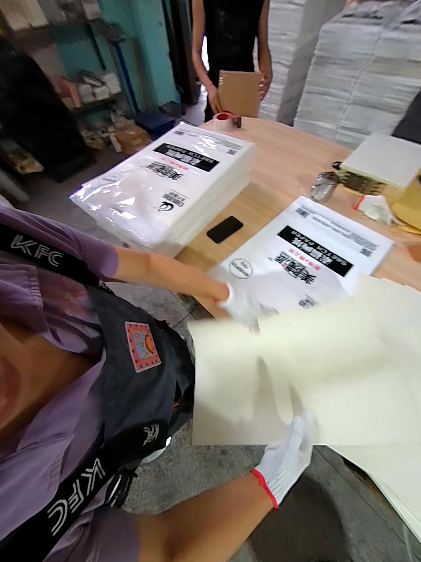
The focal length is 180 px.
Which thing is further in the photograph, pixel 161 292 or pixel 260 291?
pixel 161 292

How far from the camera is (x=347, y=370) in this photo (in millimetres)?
458

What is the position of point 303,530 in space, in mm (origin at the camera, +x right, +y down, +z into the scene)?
(456, 1221, 872)

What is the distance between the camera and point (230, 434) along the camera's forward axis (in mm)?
405

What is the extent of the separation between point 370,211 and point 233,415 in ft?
2.99

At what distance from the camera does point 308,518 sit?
892 mm

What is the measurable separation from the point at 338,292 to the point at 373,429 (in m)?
0.35

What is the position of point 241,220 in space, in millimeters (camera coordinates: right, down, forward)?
(135, -262, 768)

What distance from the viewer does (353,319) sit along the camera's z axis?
0.53 meters

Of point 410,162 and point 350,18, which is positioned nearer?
point 410,162

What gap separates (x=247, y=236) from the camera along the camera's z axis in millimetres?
726

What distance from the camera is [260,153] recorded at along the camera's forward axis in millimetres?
963

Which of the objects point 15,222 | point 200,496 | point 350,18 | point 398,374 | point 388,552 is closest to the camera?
point 15,222

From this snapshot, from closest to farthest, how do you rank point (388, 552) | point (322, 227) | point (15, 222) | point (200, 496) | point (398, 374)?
point (15, 222) < point (200, 496) < point (398, 374) < point (322, 227) < point (388, 552)

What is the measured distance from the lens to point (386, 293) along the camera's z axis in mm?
564

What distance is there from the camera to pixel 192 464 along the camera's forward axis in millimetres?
1010

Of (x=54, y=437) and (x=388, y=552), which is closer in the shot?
(x=54, y=437)

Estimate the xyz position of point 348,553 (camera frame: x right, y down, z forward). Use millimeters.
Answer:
(648, 1281, 836)

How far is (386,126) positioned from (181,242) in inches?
72.55

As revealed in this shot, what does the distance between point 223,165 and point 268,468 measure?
846 millimetres

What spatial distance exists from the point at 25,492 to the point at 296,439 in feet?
1.35

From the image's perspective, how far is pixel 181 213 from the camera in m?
0.56

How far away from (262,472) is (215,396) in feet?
0.55
